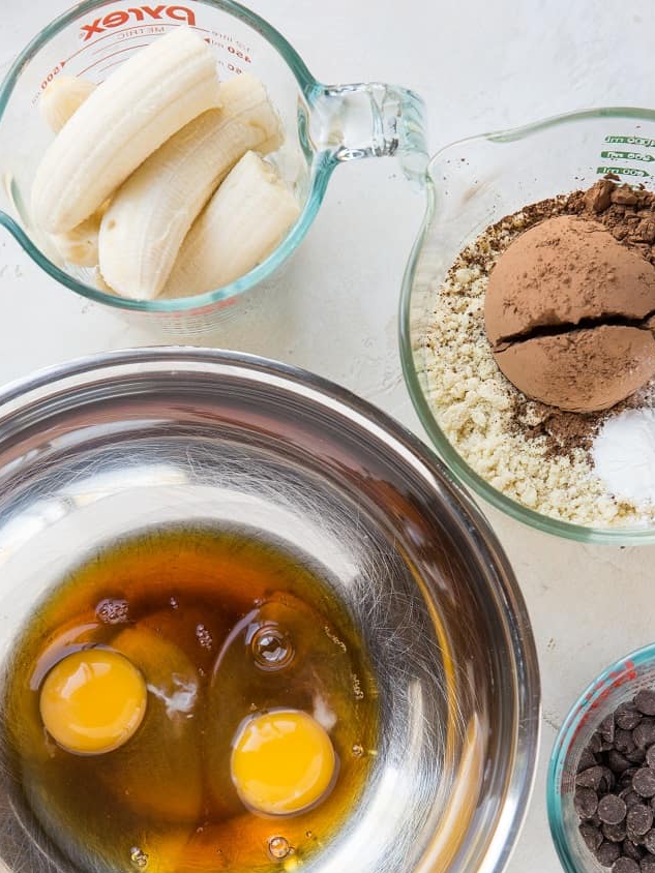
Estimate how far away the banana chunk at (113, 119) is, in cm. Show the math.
Opposite edges: (29, 210), (209, 47)
Physical span ≈ 8.4 cm
Span in the image = √((209 - 29)² + (210 - 47)²) = 243 px
Focal length ≈ 1840 px
Depth = focal length · physical span / span in the image = 1840 · 8.4 / 243 = 63.6 cm
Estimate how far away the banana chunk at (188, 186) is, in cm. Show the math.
Opposite edges: (263, 88), (104, 285)
Physical span ≈ 8.9 cm
Span in the image = √((263 - 104)² + (285 - 88)²) = 253 px
Depth = focal length · physical span / span in the image = 1840 · 8.9 / 253 = 64.7 cm
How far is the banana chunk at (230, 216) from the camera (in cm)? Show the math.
Opposite edges: (264, 158), (163, 298)
Physical span ≈ 6.1 cm
Span in the image = √((264 - 163)² + (298 - 158)²) = 173 px
Depth = focal length · physical span / span in the image = 1840 · 6.1 / 173 = 64.9 cm
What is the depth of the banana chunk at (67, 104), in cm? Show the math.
Opposite edges: (91, 82), (51, 130)
Physical span ≈ 2.2 cm
Span in the image = √((91 - 51)² + (130 - 82)²) = 62 px
Depth = focal length · physical span / span in the image = 1840 · 2.2 / 62 = 65.3 cm
